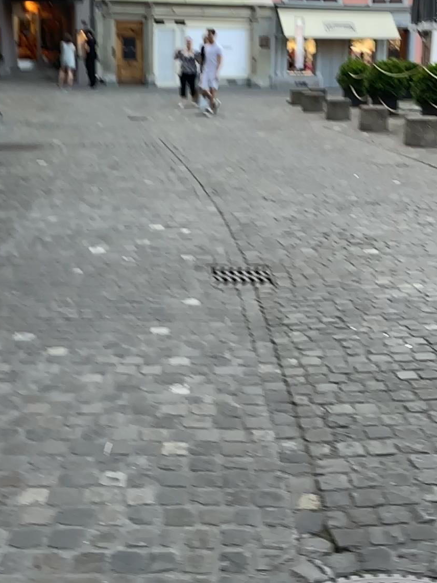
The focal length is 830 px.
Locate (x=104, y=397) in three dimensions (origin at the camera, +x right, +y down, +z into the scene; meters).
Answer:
(-0.44, 0.40, 3.27)

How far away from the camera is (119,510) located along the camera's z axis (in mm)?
2481

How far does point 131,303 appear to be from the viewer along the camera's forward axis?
14.5 feet

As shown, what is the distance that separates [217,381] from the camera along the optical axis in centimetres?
347

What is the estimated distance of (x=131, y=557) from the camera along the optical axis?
2.27 meters

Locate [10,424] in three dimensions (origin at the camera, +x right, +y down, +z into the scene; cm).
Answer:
(-73, 46, 300)

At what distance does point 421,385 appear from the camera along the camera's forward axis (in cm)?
340

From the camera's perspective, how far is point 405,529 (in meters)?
2.41

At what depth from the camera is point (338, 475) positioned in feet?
8.92

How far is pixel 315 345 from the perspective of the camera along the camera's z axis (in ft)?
12.7

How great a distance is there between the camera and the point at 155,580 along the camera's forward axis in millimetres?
2180

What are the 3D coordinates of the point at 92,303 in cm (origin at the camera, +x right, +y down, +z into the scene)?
(-66, 6, 440)
